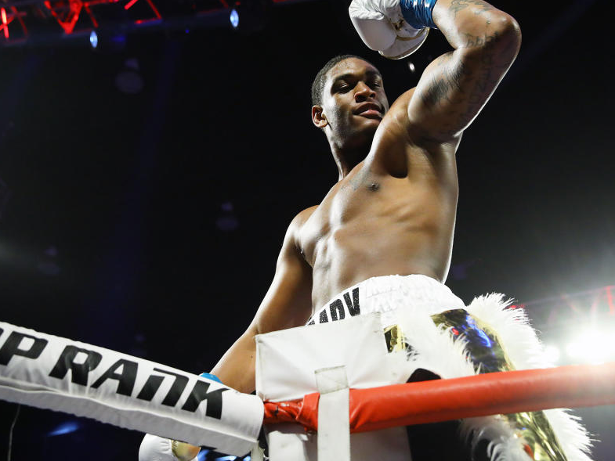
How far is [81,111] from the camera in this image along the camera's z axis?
217 inches

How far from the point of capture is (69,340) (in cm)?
83

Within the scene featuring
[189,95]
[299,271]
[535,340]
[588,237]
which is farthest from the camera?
[588,237]

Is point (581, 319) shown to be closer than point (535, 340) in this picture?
No

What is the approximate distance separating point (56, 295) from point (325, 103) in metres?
5.30

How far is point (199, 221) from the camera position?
642 cm

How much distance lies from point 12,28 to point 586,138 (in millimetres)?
5844

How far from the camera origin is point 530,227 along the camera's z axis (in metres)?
6.52

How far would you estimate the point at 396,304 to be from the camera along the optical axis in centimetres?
123

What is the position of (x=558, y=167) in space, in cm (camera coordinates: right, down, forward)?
(288, -73, 608)

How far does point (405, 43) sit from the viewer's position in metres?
1.76

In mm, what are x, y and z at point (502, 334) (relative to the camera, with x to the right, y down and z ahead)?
(432, 230, 1182)

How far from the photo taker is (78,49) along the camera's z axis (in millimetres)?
5063

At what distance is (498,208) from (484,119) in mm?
1251

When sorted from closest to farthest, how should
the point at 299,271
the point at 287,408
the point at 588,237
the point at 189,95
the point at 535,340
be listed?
the point at 287,408 < the point at 535,340 < the point at 299,271 < the point at 189,95 < the point at 588,237

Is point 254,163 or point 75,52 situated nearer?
point 75,52

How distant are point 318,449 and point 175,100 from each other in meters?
5.17

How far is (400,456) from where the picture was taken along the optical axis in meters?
0.91

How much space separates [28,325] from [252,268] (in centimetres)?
267

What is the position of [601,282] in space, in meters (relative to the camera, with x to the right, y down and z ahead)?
(3.58, 0.64, 6.50)

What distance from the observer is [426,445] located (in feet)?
3.27

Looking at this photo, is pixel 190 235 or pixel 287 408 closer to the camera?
pixel 287 408

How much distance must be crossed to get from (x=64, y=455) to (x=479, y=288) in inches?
212
